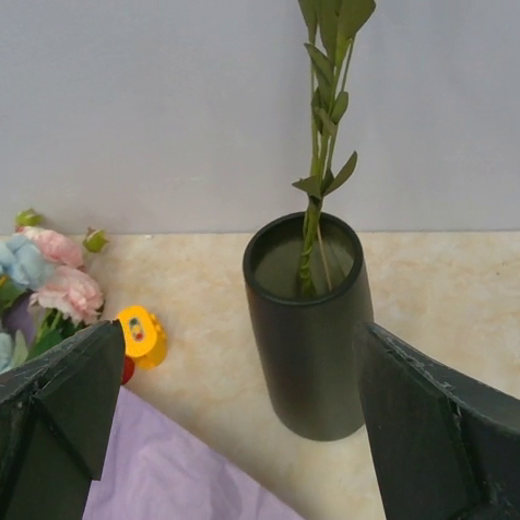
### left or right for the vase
Right.

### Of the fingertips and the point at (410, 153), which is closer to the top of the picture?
The point at (410, 153).

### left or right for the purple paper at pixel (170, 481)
Left.

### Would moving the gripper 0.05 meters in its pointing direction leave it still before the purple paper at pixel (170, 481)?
No.

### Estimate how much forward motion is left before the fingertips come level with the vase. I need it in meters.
Approx. 0.068 meters.

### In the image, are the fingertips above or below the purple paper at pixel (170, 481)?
Above.

